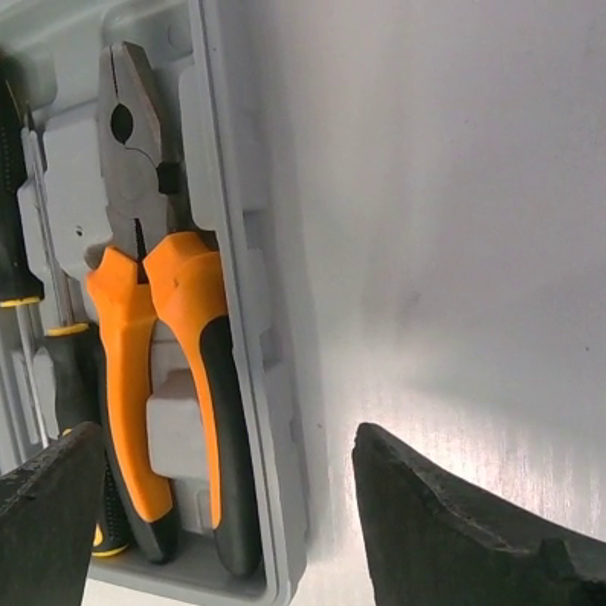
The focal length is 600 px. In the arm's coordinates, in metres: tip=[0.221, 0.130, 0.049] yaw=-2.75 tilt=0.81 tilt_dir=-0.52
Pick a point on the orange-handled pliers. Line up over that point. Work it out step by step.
Orange-handled pliers: at (128, 354)
Spot straight below the gripper: (262, 411)
Error right in the picture ≈ -0.049 m
Error up in the picture ≈ 0.009 m
Picture right, in the arm's axes = (cos(yaw), sin(yaw)) = (cos(-2.75), sin(-2.75)) = (-0.924, -0.382)
Picture up, in the arm's axes = (-sin(yaw), cos(yaw)) = (0.382, -0.924)
Move = error right · picture right + error up · picture up = -0.049 · (-0.924, -0.382) + 0.009 · (0.382, -0.924) = (0.049, 0.010) m
New position = tip + move = (0.221, 0.130) + (0.049, 0.010) = (0.270, 0.140) m
Length of the move = √(0.049² + 0.010²) = 0.050 m
Lined up already (within 0.02 m)? 0.050 ≥ 0.02, so no
